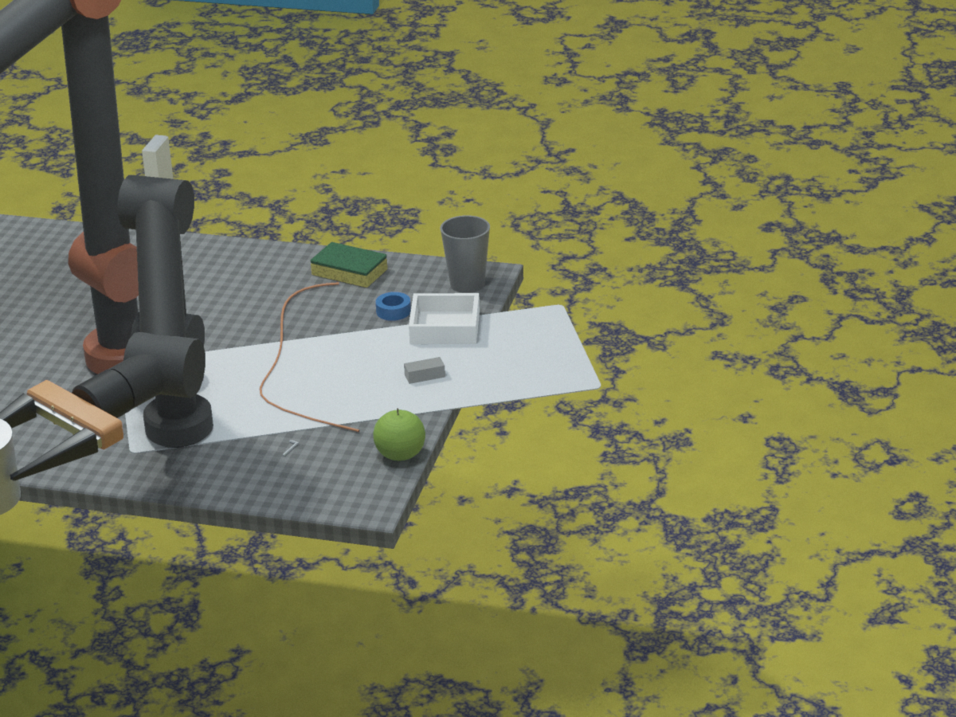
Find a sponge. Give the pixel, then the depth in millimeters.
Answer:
(349, 264), 3294 millimeters

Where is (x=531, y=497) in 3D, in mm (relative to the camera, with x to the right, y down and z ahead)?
(96, 248, 3926)

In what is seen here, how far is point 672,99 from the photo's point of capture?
17.447 ft

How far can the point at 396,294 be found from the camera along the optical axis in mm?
3230

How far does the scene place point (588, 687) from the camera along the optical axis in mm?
3478

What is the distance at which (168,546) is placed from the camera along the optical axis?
12.594 feet

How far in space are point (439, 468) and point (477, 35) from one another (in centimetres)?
197.3

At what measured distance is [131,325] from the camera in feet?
10.104

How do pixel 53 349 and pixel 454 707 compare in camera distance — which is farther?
pixel 454 707

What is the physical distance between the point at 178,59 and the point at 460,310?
2.620 metres

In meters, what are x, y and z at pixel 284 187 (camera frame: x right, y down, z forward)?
(-0.439, -0.388, 4.992)

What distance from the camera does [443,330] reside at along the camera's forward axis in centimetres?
312.6

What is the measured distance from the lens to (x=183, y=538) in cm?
385.7

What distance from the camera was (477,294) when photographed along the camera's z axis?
10.487 feet

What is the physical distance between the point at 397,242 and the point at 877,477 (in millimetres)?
1289

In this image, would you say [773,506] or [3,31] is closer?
[3,31]

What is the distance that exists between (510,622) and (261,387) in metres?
0.781

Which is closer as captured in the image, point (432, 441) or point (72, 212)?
point (432, 441)
